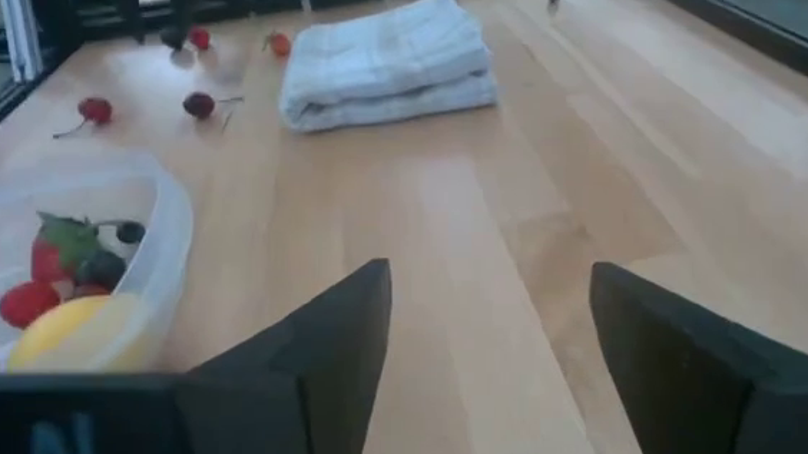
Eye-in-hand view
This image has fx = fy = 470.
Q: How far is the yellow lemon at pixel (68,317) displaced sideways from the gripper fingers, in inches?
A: Left: 6.7 inches
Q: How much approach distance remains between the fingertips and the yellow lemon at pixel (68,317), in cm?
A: 7.0 centimeters
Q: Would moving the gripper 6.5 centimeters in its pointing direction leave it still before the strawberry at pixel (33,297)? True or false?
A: True
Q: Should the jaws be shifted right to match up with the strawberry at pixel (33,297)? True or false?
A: False
